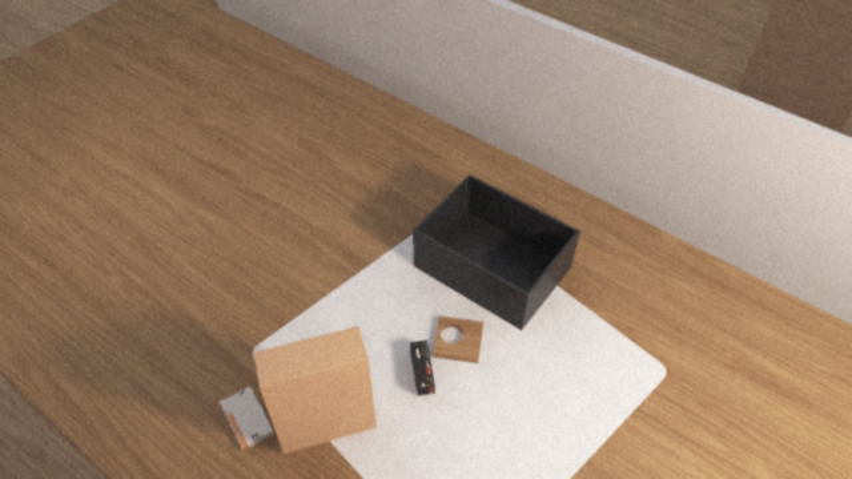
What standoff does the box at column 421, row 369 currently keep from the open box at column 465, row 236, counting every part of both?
approx. 0.106 m

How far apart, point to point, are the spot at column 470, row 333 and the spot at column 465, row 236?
approx. 0.184 m

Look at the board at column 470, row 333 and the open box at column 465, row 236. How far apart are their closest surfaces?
approx. 0.024 m

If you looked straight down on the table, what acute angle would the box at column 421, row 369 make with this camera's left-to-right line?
approx. 81°

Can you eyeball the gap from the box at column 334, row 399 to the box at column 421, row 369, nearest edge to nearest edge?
approx. 0.063 m

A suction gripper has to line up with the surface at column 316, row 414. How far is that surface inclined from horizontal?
approx. 90°

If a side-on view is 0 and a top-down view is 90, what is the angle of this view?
approx. 50°

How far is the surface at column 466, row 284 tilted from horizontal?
approx. 90°

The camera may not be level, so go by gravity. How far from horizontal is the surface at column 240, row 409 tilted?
approx. 0°

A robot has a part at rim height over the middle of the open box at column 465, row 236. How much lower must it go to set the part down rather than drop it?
approx. 0.081 m

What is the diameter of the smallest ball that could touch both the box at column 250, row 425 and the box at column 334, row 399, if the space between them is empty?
approx. 0.007 m

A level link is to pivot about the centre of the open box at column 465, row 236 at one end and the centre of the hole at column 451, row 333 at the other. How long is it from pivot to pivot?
approx. 0.142 m

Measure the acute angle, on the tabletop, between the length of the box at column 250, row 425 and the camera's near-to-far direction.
approx. 32°

